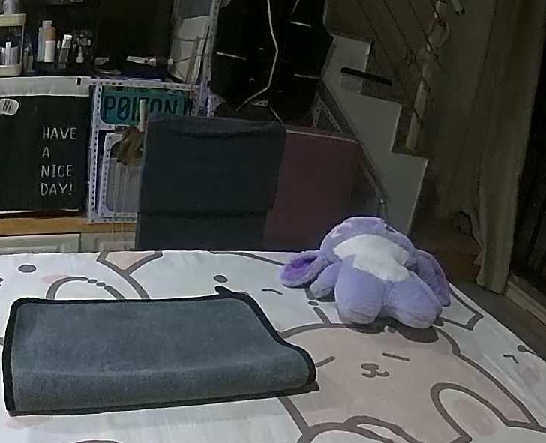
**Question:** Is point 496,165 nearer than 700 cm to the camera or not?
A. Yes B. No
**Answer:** A

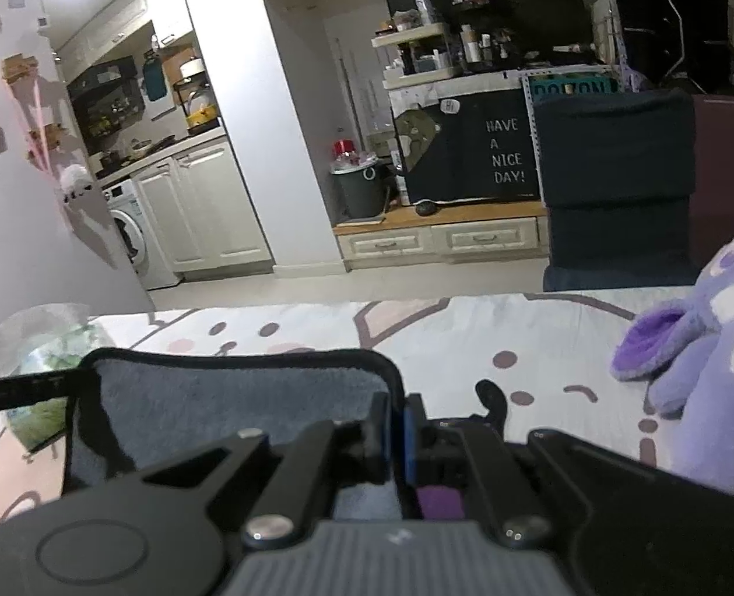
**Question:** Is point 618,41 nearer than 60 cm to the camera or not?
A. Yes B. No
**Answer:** B

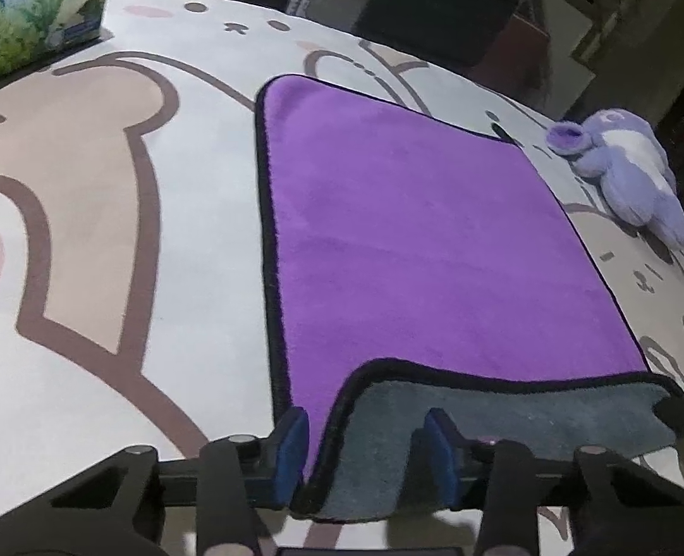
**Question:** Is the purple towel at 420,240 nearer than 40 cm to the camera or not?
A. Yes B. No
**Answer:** A

